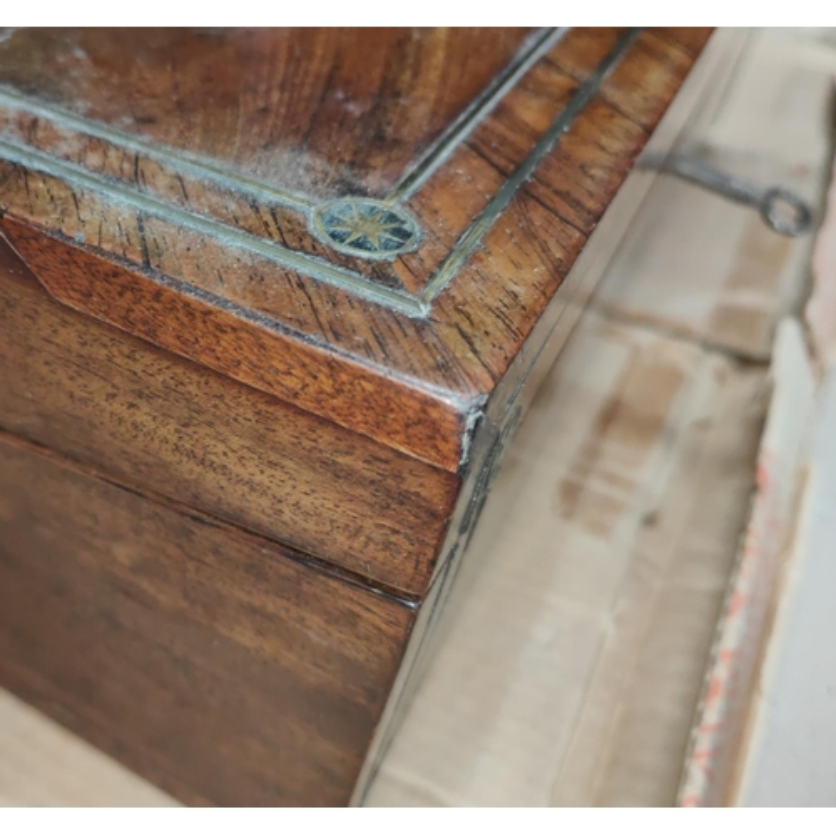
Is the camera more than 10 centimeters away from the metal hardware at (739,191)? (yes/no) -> Yes.
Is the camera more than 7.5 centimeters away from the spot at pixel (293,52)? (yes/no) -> Yes.
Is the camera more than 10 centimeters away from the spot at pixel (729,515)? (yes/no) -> Yes.
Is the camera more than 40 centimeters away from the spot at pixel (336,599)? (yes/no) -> No.
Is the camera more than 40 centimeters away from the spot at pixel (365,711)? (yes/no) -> No.
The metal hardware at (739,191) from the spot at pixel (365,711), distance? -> 17.4 centimeters.
